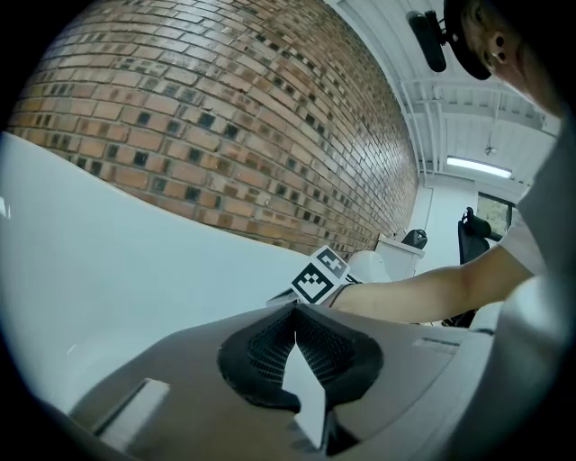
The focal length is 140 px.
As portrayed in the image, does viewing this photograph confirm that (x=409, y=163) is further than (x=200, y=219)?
Yes

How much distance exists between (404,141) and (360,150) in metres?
1.289

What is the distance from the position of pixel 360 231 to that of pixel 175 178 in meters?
1.156

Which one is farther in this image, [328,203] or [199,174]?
[328,203]

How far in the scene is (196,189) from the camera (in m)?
0.364

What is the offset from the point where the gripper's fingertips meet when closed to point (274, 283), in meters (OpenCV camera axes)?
(-0.071, 0.160, 0.426)

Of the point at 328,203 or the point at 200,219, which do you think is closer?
the point at 200,219

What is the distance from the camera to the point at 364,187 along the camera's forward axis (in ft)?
2.890

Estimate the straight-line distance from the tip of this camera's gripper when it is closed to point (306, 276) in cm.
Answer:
9.9

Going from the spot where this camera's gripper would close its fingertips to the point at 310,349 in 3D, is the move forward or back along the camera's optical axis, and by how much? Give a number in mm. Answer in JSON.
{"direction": "back", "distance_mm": 28}

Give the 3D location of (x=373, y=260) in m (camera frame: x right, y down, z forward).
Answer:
(0.540, 0.190, 0.795)

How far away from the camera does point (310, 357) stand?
8.1cm

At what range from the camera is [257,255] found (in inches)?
19.26

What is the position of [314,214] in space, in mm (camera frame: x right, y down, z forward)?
(123, -85, 673)

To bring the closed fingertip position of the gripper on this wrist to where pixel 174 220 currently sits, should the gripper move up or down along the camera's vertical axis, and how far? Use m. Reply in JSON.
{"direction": "up", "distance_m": 0.086}

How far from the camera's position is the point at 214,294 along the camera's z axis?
401 mm

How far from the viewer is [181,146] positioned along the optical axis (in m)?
0.298

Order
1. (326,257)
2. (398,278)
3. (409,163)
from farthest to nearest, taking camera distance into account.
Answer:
1. (409,163)
2. (398,278)
3. (326,257)

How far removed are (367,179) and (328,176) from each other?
1.468 ft

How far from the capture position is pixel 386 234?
4.775 feet

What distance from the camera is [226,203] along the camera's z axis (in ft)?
1.411

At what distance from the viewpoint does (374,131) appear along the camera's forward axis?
2.611 feet

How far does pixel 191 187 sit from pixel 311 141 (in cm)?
51.5

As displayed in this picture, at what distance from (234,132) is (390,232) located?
6.278 ft

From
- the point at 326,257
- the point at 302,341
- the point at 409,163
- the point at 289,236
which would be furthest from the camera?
the point at 409,163

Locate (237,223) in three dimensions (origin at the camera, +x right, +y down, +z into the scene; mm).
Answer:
(-192, -28, 472)

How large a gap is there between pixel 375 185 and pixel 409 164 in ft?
4.382
